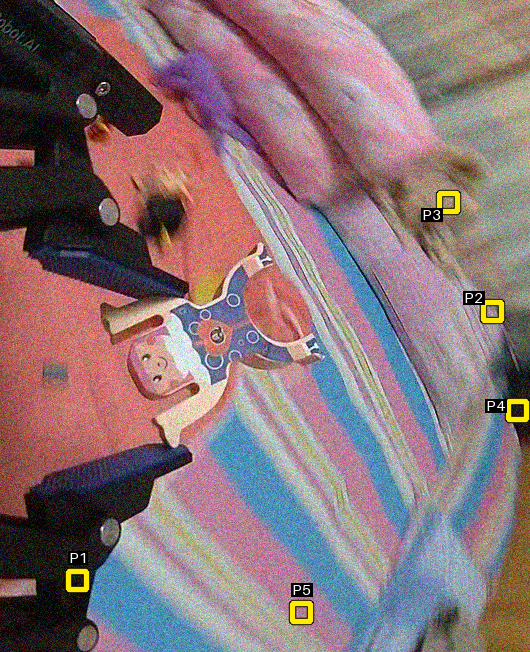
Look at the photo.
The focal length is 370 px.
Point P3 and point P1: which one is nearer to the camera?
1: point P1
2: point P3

1

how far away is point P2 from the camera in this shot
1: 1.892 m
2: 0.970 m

2

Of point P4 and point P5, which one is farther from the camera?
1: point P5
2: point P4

2

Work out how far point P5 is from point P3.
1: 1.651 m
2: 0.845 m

2

